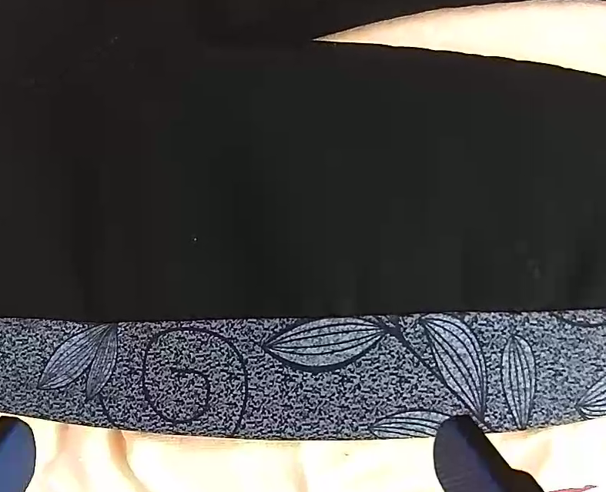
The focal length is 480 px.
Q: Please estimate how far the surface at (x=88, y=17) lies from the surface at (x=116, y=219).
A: 5.5 in
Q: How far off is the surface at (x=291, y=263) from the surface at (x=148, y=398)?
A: 3.3 in
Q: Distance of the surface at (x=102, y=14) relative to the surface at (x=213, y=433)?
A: 9.5 in
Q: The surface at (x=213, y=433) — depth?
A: 7.4 in
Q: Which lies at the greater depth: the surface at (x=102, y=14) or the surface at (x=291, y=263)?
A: the surface at (x=102, y=14)
